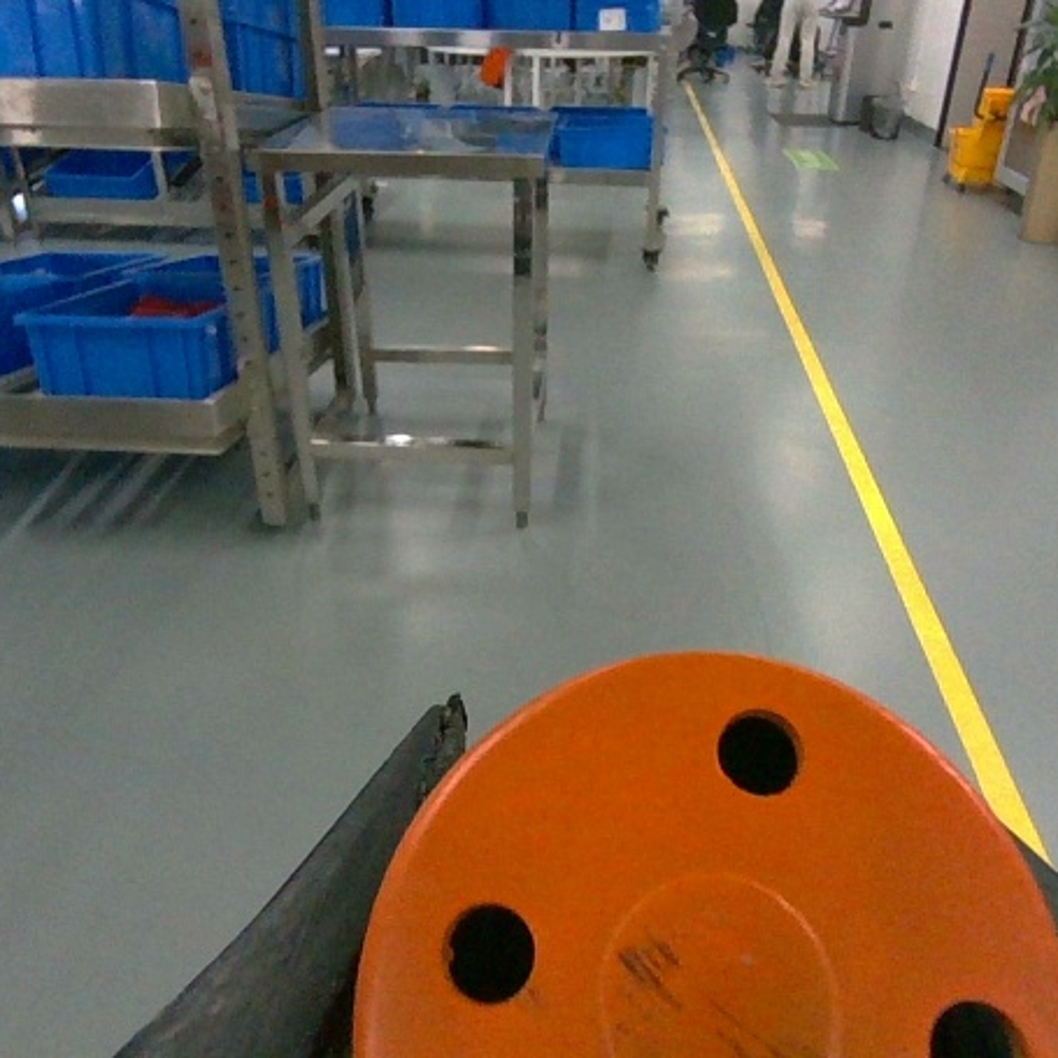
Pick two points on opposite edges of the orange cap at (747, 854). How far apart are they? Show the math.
Physical size ≈ 4.5 cm
Edges: (394, 854), (1021, 854)
Apparent size = 1021 - 394 = 627 px
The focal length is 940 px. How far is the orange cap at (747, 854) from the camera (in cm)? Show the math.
Depth = focal length × physical size / apparent size = 940 × 4.5 / 627 = 6.7 cm
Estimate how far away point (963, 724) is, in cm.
155.6
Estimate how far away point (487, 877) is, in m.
0.065
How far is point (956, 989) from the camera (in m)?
0.062
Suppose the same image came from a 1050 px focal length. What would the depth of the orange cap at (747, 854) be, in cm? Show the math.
Depth = focal length × physical size / apparent size = 1050 × 4.5 / 627 = 7.5 cm
